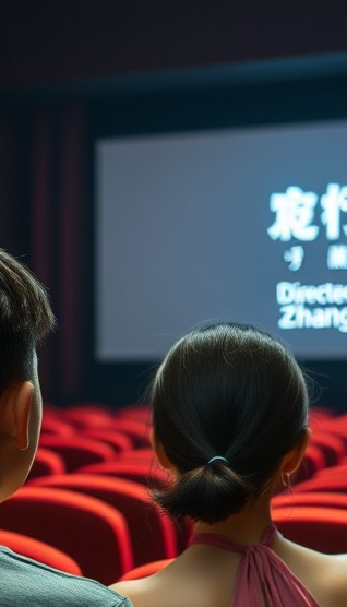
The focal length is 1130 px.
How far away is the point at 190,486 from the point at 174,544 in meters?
1.32

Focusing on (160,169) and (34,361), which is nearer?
(34,361)

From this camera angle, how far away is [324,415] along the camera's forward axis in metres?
9.29

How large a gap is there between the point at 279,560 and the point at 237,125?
1045 cm

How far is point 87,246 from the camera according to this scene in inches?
476

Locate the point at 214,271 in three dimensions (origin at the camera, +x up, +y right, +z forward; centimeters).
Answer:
(30, 39, 1103)

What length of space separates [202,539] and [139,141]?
10225 millimetres

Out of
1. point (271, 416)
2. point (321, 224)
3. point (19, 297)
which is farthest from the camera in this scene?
point (321, 224)

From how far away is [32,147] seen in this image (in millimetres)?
12224

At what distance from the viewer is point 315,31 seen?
10.5 metres

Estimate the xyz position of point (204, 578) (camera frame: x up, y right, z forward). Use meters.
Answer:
(-0.33, 0.04, 1.35)

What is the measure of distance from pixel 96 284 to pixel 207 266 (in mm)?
1235

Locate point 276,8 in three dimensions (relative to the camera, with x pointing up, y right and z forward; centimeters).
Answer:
(263, 92, 1059)

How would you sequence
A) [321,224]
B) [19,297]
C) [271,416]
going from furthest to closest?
1. [321,224]
2. [271,416]
3. [19,297]

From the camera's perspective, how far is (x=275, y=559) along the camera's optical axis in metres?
1.36

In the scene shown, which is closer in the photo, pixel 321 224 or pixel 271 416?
pixel 271 416

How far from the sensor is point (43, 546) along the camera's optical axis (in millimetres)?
1643

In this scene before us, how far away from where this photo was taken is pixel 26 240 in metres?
12.2

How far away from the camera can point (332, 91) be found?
11333 mm

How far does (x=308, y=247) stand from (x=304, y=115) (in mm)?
1459

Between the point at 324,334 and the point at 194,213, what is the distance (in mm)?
1748

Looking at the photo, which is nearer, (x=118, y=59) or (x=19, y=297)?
(x=19, y=297)

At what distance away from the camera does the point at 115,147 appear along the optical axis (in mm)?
11533
